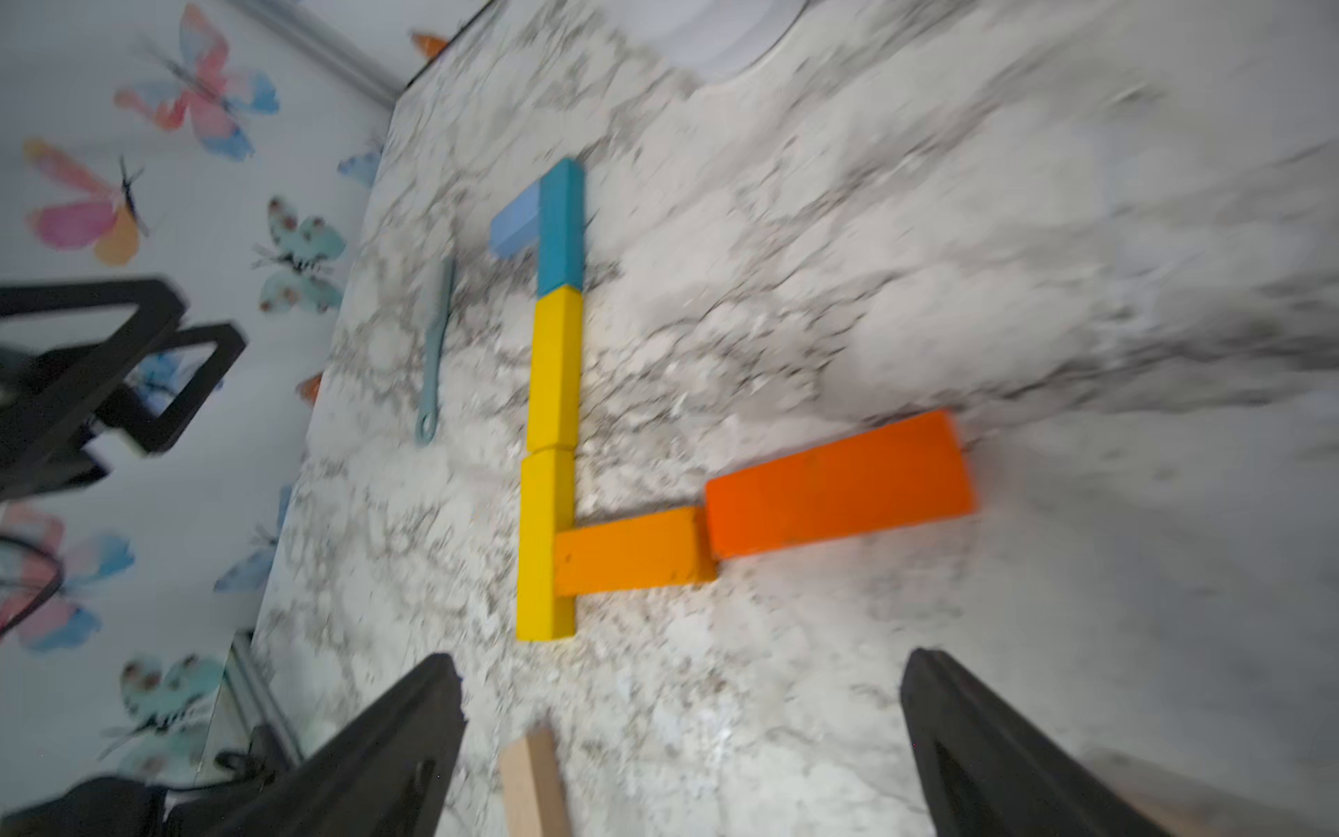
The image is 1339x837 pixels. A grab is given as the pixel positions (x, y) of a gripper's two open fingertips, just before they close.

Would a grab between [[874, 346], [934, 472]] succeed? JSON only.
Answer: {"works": false, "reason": "finger_hits_object"}

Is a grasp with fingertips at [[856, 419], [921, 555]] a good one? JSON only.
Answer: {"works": true}

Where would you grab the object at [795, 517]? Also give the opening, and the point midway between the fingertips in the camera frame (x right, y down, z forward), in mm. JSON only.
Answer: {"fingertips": [[812, 424], [845, 576]], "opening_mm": 51, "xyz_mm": [56, 27, 168]}

